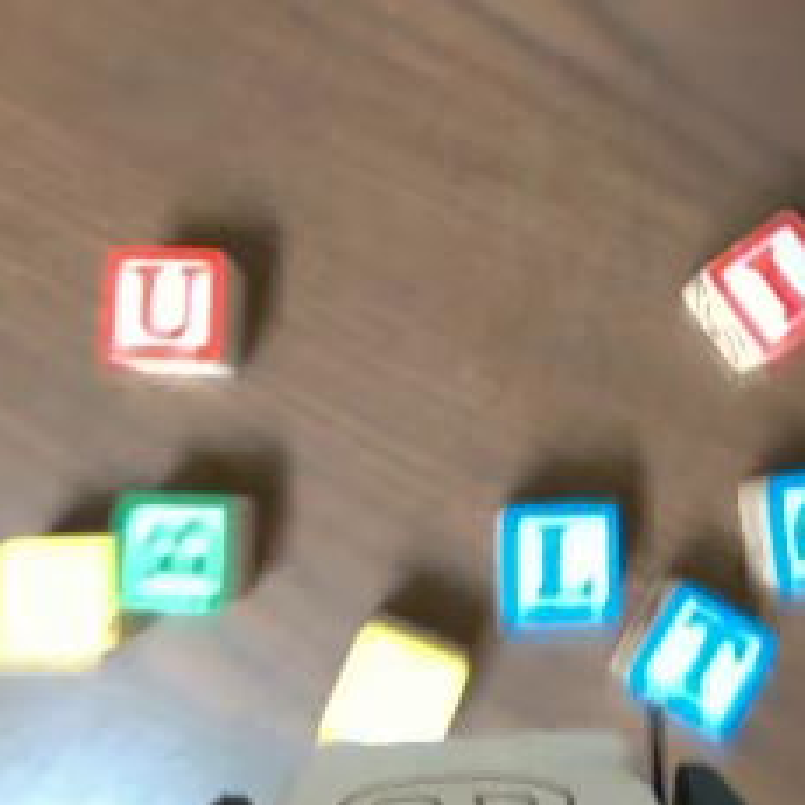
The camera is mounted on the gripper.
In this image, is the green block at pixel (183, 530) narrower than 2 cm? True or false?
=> False.
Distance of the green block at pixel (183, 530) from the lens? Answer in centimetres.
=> 29.4
